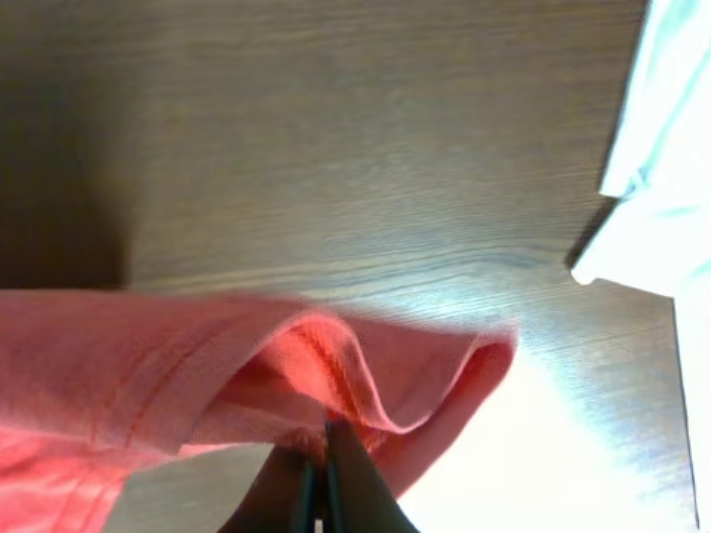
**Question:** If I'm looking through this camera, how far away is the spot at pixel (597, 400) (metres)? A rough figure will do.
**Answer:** I'd say 0.43 m.

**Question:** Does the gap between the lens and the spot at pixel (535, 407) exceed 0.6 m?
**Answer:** No

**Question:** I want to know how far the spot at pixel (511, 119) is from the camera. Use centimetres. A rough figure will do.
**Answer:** Estimated at 36 cm.

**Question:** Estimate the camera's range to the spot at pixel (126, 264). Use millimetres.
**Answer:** I'd estimate 303 mm.

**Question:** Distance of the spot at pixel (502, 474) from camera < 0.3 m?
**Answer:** No

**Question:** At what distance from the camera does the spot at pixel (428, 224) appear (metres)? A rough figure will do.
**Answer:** That's 0.36 m.

